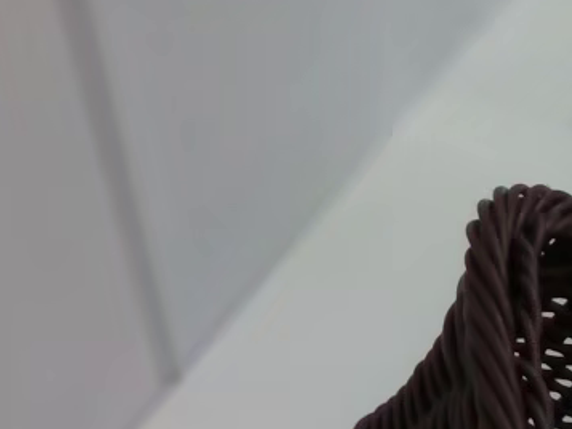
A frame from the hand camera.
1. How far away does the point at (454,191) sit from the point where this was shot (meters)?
0.681m.
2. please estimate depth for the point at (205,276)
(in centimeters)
57.6cm.
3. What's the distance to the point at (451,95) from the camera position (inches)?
30.5in.
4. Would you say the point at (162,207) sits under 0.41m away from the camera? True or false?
False.
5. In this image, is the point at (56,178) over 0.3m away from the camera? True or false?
True.
